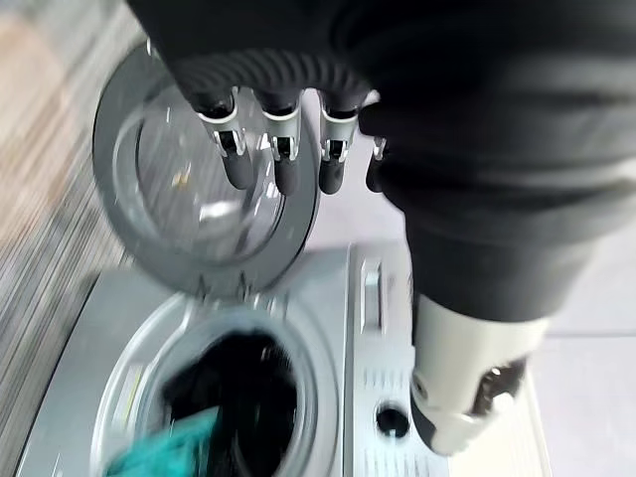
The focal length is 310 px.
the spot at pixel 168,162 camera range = 52.9 cm.
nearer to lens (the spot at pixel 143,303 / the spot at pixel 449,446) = The spot at pixel 449,446.
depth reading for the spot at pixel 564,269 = 6.1 cm.
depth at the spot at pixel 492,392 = 9.2 cm.
